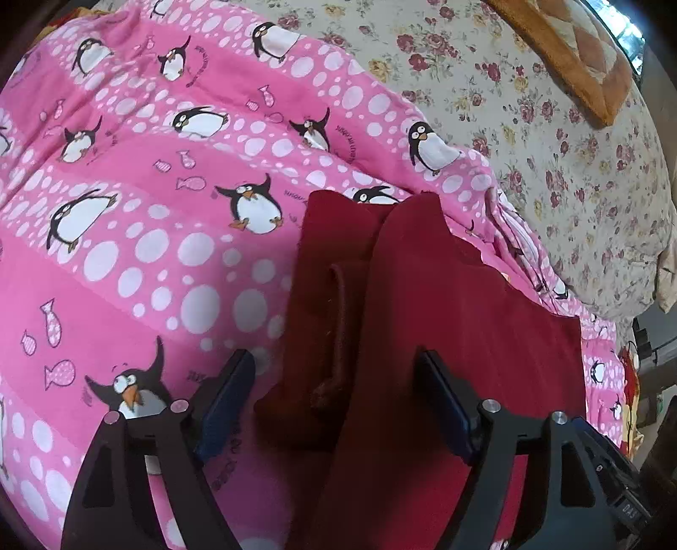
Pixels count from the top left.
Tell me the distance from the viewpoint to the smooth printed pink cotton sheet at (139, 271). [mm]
101 millimeters

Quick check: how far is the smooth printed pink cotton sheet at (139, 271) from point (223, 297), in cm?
4.7 centimeters

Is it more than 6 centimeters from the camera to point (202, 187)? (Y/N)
Y

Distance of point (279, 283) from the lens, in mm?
137 millimeters

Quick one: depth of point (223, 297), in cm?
11.7 centimeters

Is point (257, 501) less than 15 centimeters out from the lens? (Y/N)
Y

